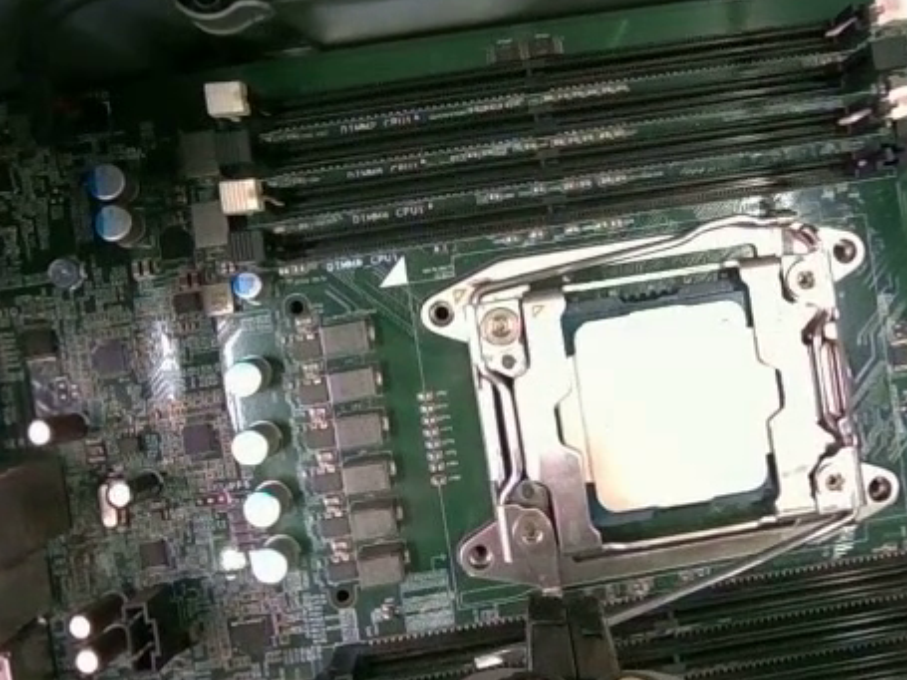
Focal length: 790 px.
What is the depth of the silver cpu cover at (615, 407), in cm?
17.9
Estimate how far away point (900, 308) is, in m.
0.184
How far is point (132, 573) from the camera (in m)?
0.177
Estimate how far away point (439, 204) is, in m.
0.179
